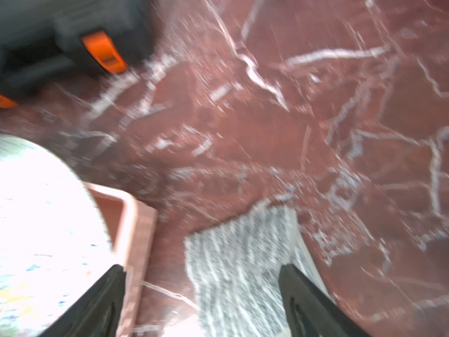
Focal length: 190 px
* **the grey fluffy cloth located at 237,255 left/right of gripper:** right
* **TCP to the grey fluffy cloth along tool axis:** 7.5 cm
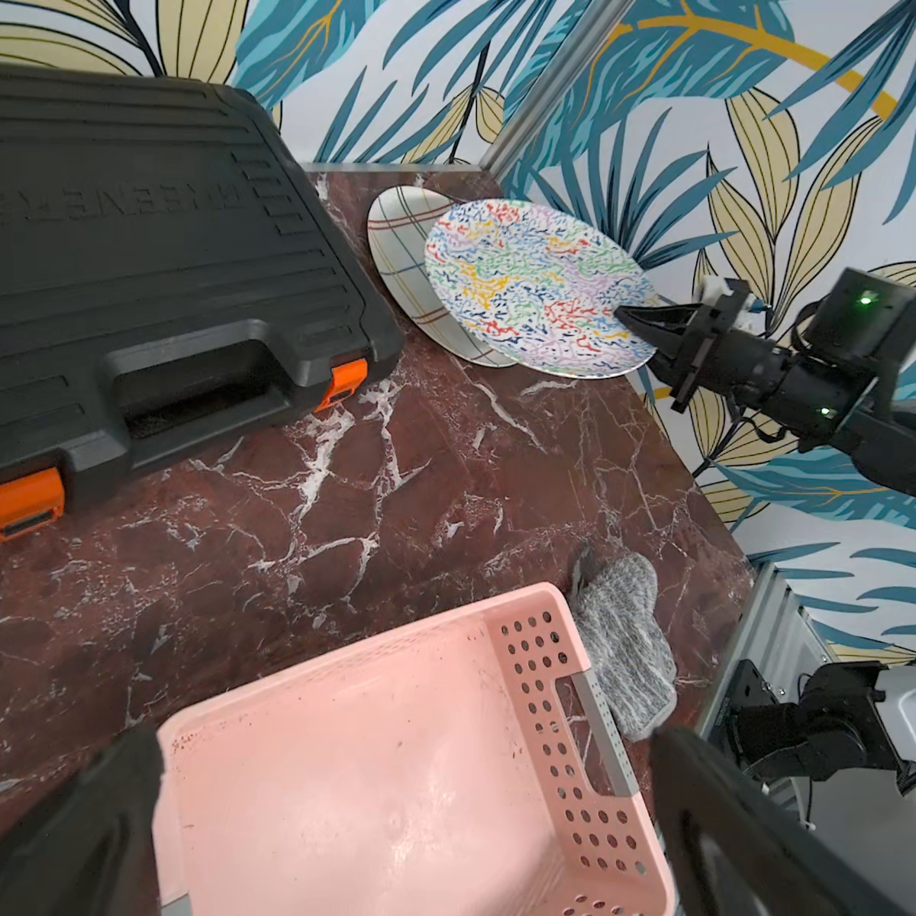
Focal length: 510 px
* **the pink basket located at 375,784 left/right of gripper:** left
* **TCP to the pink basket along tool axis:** 15.4 cm
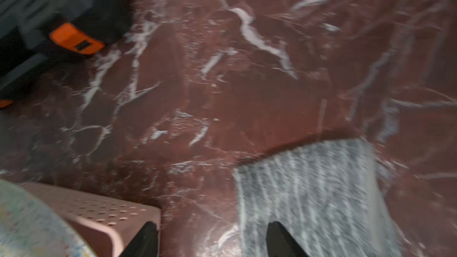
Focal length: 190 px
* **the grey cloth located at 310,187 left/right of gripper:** right
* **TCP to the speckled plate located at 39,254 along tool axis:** 8.5 cm
